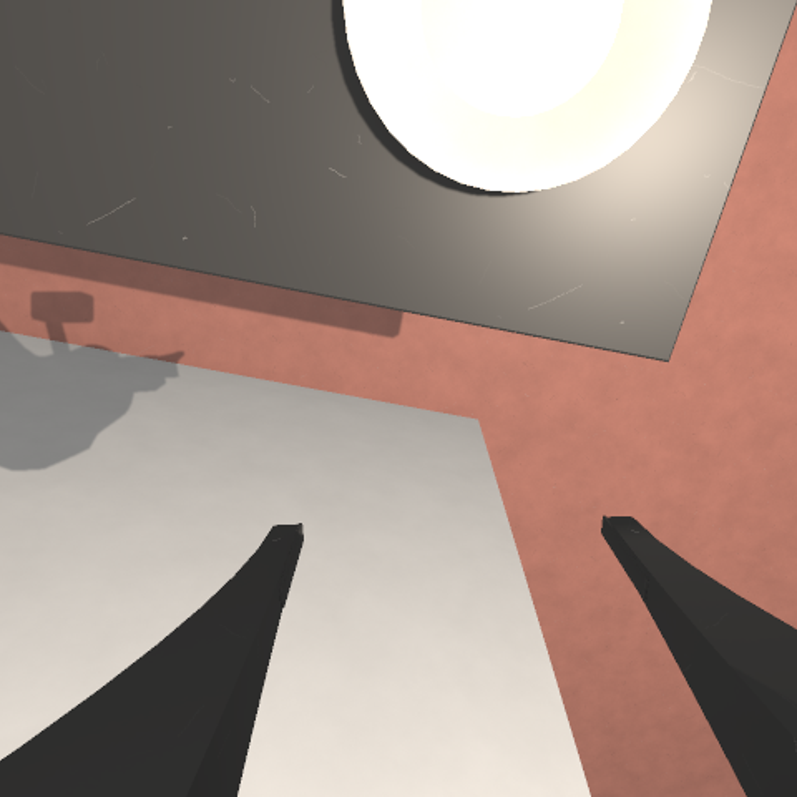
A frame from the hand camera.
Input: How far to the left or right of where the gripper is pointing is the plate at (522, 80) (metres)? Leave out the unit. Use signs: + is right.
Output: +0.064
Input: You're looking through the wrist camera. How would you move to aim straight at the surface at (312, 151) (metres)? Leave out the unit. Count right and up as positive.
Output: [-0.068, +0.105]
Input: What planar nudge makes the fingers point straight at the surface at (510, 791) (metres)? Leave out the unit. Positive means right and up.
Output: [+0.071, -0.338]
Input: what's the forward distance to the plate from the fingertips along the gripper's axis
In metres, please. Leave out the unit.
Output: 0.280
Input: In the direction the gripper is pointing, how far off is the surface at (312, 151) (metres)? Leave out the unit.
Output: 0.288
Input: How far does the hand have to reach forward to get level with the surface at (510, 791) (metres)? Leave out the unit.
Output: 0.194
